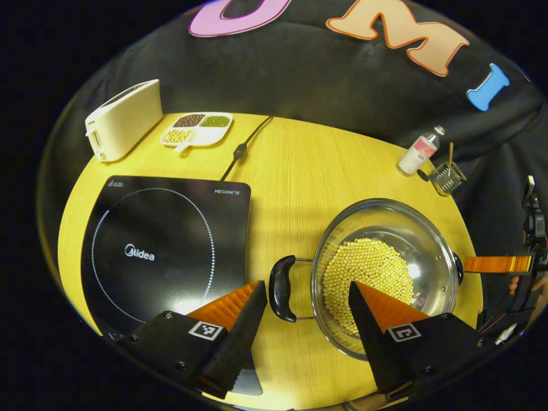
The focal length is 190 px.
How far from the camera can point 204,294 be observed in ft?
0.539

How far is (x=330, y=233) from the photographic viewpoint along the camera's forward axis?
7.75 inches

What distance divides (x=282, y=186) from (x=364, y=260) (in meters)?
0.196

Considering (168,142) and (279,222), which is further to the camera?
(168,142)

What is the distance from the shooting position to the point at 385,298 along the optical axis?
0.093m

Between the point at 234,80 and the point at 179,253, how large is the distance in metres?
0.449

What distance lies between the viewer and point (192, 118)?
40.0 centimetres

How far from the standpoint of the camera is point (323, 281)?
0.217 m

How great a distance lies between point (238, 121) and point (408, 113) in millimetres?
482

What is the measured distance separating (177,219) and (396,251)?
0.336m

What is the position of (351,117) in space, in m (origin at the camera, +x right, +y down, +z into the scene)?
(0.206, -0.286, 0.425)

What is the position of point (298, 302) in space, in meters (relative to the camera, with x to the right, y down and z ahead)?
(0.027, 0.147, 0.212)

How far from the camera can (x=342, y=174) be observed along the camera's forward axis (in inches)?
14.21

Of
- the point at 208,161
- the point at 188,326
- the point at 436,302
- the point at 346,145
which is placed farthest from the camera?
the point at 346,145

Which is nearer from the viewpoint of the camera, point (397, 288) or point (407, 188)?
point (397, 288)

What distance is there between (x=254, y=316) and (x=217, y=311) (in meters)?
0.030

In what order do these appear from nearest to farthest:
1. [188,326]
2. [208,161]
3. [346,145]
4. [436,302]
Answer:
[188,326], [436,302], [208,161], [346,145]

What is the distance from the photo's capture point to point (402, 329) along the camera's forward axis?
5.1 cm

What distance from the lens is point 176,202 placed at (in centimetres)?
21.9

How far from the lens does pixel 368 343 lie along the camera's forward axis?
65 mm

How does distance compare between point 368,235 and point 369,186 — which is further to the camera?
point 369,186

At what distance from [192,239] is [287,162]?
24.9 centimetres

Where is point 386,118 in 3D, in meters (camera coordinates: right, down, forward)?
(0.313, -0.299, 0.401)
